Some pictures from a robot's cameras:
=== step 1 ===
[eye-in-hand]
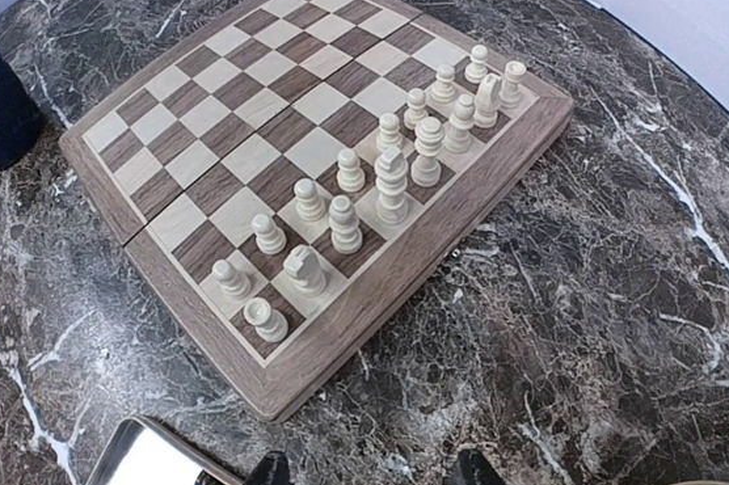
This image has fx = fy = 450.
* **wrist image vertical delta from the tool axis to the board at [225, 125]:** up: 3.5 cm
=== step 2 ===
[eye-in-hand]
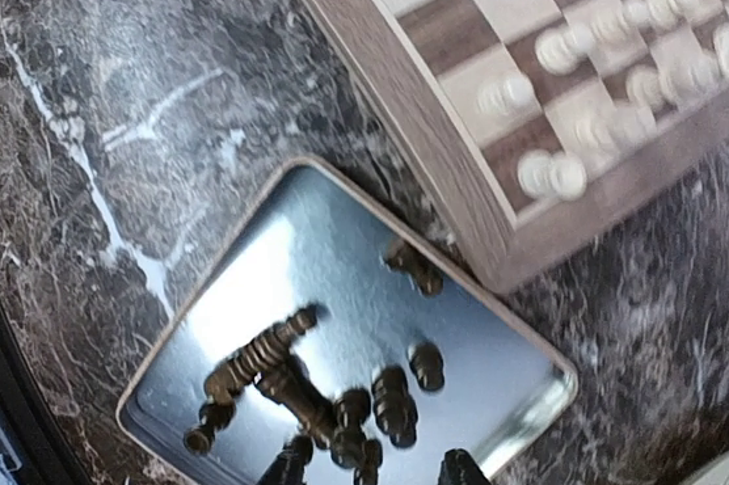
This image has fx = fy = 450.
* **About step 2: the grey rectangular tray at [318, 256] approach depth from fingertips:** 10.9 cm
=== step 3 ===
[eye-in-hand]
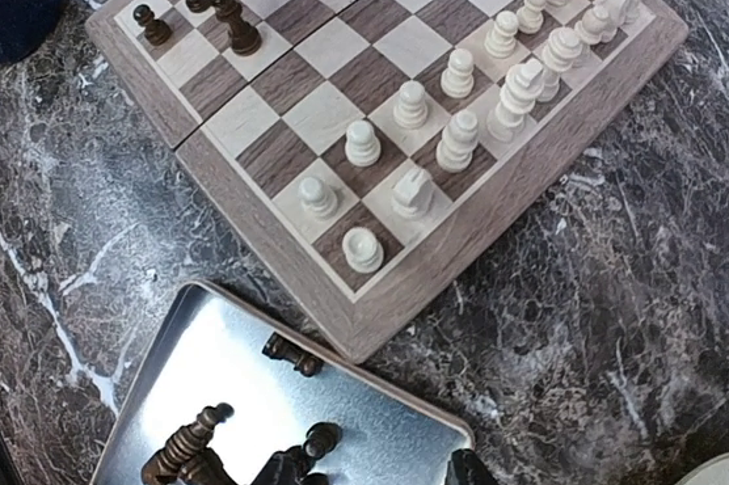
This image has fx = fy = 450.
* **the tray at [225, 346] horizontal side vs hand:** left
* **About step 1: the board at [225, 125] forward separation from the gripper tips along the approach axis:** 23.4 cm
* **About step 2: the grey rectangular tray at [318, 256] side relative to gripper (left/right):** left
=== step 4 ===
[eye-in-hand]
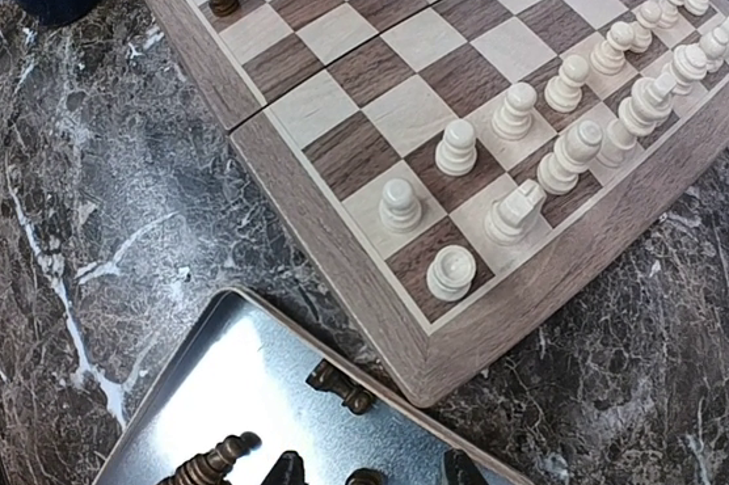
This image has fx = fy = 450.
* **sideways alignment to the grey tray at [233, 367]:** left: 6.3 cm
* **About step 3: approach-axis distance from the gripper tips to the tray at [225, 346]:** 11.5 cm
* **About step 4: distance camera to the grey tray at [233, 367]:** 19.1 cm
